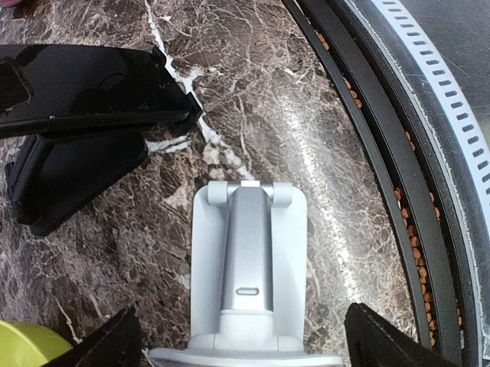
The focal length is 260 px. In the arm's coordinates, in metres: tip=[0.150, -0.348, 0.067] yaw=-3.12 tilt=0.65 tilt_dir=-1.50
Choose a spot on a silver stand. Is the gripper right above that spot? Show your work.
Silver stand: at (249, 267)
Going straight down, the gripper lands at: (245, 323)
Gap right in the picture ≈ 0.001 m
Gap up in the picture ≈ 0.022 m
Picture right, in the arm's axes = (cos(yaw), sin(yaw)) = (cos(-3.12), sin(-3.12)) = (-1.000, -0.022)
Picture up, in the arm's axes = (-sin(yaw), cos(yaw)) = (0.022, -1.000)
Move = gap right × picture right + gap up × picture up = 0.001 × (-1.000, -0.022) + 0.022 × (0.022, -1.000) = (-0.001, -0.022) m
New position = tip + move = (0.150, -0.348) + (-0.001, -0.022) = (0.149, -0.370) m
Length of the move = √((-0.001)² + (-0.022)²) = 0.022 m
Lined up (within 0.02 m)? 0.022 ≥ 0.02, so no
